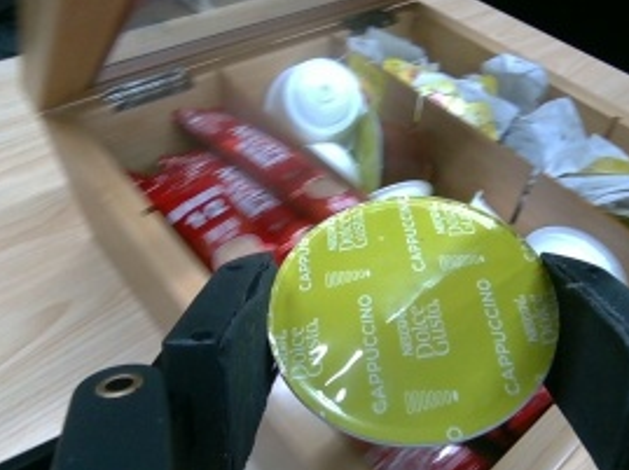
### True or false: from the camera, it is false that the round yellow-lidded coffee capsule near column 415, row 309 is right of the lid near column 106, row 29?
false

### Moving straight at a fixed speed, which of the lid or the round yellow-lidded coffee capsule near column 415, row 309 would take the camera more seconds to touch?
the lid

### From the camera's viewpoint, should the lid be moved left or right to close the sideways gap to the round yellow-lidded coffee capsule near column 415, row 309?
right

